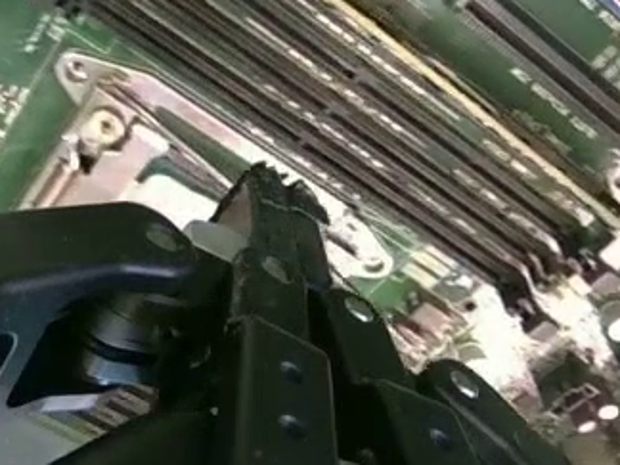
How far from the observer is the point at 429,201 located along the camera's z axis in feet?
0.668

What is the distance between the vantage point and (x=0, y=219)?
3.66 inches

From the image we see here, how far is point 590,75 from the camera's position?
0.177 m

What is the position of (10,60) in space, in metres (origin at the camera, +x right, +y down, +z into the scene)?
(-0.072, -0.041, 0.176)

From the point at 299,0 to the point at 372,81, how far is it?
26mm

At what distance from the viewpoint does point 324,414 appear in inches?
3.45

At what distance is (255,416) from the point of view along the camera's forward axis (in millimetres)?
80

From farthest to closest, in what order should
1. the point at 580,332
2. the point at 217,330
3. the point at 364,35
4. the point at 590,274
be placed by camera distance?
1. the point at 580,332
2. the point at 590,274
3. the point at 364,35
4. the point at 217,330

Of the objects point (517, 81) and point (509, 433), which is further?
point (517, 81)

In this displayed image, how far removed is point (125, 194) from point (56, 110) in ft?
0.088

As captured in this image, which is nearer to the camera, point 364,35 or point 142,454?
point 142,454

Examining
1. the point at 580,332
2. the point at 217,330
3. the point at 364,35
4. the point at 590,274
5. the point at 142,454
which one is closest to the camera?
the point at 142,454

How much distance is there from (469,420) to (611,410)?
139mm

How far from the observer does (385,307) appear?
22.1 centimetres

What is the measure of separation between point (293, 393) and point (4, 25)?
12.7 cm

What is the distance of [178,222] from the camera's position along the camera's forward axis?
194mm

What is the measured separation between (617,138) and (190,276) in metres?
0.119

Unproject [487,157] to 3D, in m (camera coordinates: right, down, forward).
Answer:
(0.043, -0.018, 0.193)

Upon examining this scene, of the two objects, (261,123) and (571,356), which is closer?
(261,123)

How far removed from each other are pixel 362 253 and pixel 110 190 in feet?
0.228

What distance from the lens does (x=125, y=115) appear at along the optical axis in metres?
0.180

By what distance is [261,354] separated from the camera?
0.300 feet

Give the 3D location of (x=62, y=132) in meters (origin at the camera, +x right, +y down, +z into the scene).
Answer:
(-0.062, -0.025, 0.187)
